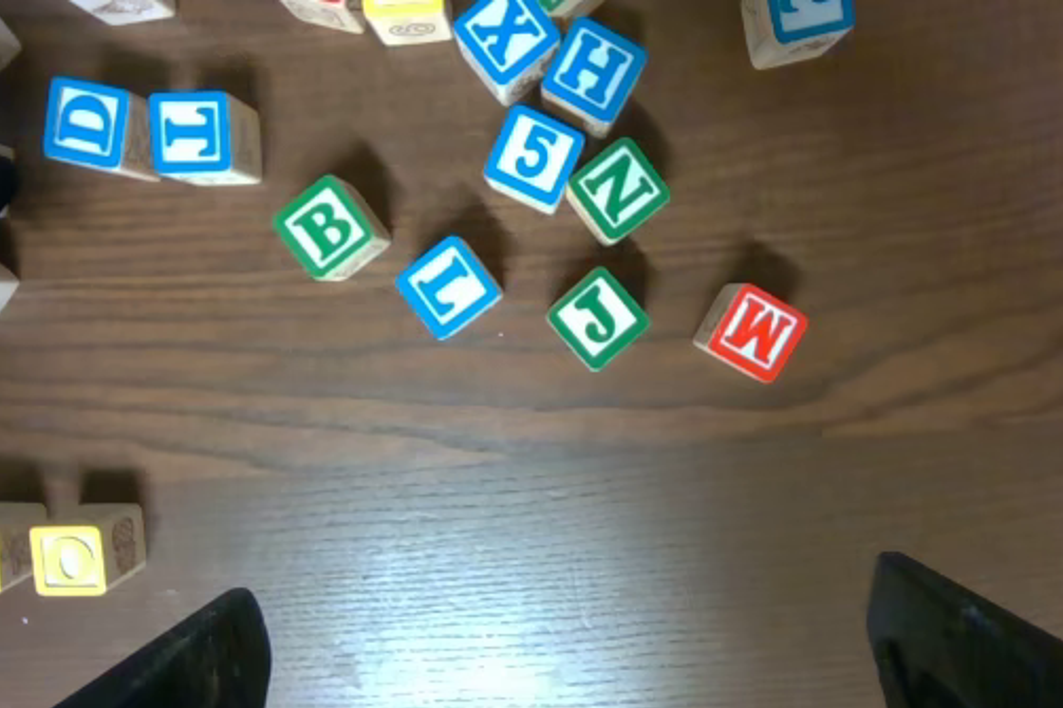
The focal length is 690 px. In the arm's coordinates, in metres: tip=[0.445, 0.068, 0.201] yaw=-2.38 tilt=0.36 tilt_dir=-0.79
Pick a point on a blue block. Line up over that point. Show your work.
Blue block: at (446, 284)
Spot straight below the gripper: (550, 422)
Error right in the image ≈ -0.040 m
Error up in the image ≈ 0.058 m
Image right, in the arm's axes = (cos(yaw), sin(yaw)) = (cos(-2.38), sin(-2.38)) = (-0.724, -0.690)
Image up, in the arm's axes = (-sin(yaw), cos(yaw)) = (0.690, -0.724)
Move = error right × image right + error up × image up = -0.040 × (-0.724, -0.690) + 0.058 × (0.690, -0.724) = (0.069, -0.014) m
New position = tip + move = (0.445, 0.068) + (0.069, -0.014) = (0.514, 0.054) m
Length of the move = √(0.069² + (-0.014)²) = 0.070 m
Lined up before the move (within 0.02 m)? 0.070 ≥ 0.02, so no
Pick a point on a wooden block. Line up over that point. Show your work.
Wooden block: at (751, 330)
Spot straight below the gripper: (550, 422)
Error right in the image ≈ 0.079 m
Error up in the image ≈ 0.041 m
Image right, in the arm's axes = (cos(yaw), sin(yaw)) = (cos(-2.38), sin(-2.38)) = (-0.724, -0.690)
Image up, in the arm's axes = (-sin(yaw), cos(yaw)) = (0.690, -0.724)
Move = error right × image right + error up × image up = 0.079 × (-0.724, -0.690) + 0.041 × (0.690, -0.724) = (-0.029, -0.084) m
New position = tip + move = (0.445, 0.068) + (-0.029, -0.084) = (0.416, -0.016) m
Length of the move = √((-0.029)² + (-0.084)²) = 0.089 m
Lined up before the move (within 0.02 m)? 0.089 ≥ 0.02, so no
